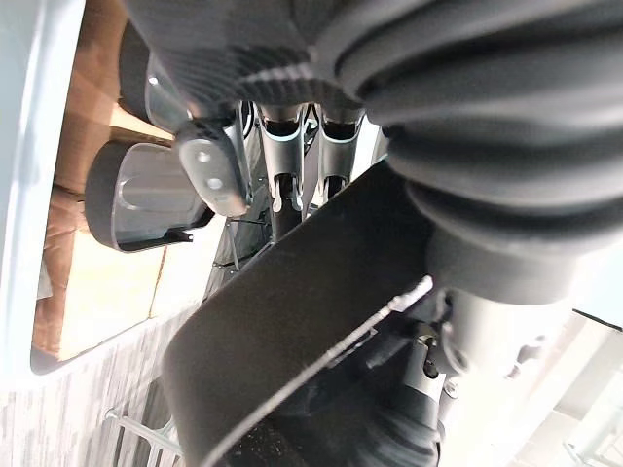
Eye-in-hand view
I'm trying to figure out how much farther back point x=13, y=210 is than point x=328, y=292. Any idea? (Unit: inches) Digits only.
8.8
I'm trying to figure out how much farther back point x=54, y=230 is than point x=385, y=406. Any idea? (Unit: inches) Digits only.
8.0
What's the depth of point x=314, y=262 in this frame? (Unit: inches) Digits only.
3.2
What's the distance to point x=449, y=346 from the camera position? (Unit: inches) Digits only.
2.9
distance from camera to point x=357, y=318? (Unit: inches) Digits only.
2.7
